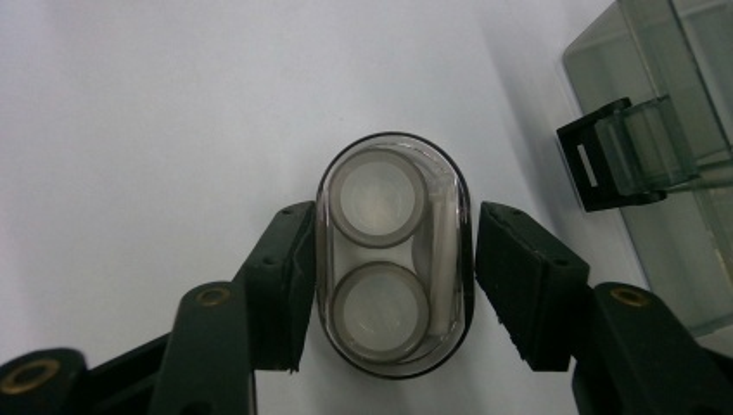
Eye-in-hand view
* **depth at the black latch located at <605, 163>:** 101 millimetres
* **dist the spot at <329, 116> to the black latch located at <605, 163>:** 80 millimetres
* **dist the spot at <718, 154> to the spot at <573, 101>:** 48 millimetres
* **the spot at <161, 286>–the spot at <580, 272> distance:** 110 millimetres
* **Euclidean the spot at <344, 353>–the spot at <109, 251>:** 78 millimetres
